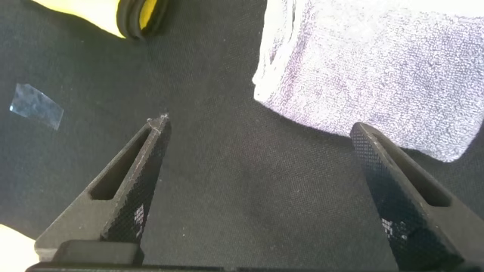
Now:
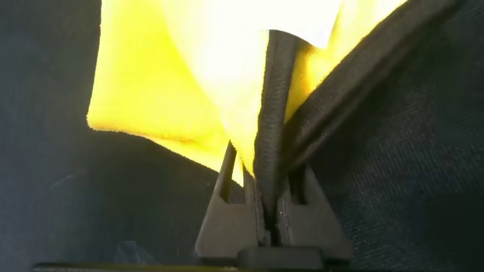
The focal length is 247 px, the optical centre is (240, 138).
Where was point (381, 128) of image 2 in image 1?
[180, 10]
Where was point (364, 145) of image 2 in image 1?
[171, 19]
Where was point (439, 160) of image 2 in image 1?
[204, 29]
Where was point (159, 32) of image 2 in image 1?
out of view
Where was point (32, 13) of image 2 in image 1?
out of view
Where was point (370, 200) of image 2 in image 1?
[171, 51]
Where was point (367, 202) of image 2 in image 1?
[170, 52]
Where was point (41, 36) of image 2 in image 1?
out of view
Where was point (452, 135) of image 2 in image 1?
[211, 15]
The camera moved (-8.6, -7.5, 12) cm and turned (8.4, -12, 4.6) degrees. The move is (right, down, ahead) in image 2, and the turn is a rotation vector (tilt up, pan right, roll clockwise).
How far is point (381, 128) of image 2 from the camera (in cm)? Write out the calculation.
Same point in image 1: (180, 10)
Lens distortion: small
Without the rotation = (180, 10) rotated by (-8.4, 12, -4.6) degrees = (227, 59)
Parallax in x = 227 - 381 = -154 px
Pixels from centre = 227 - 240 = -13 px
Depth = (focal length * move right - pixels from centre * move ahead) / parallax = (247 * (-8.6) - (-13) * 12) / (-154) = (-2124.2 - (-156)) / (-154) = -1968.2 / (-154) = 12.8 cm
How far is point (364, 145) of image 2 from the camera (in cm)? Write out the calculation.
Same point in image 1: (171, 19)
Lens distortion: small
Without the rotation = (171, 19) rotated by (-8.4, 12, -4.6) degrees = (220, 68)
Parallax in x = 220 - 364 = -144 px
Pixels from centre = 220 - 240 = -20 px
Depth = (focal length * move right - pixels from centre * move ahead) / parallax = (247 * (-8.6) - (-20) * 12) / (-144) = (-2124.2 - (-240)) / (-144) = -1884.2 / (-144) = 13.1 cm
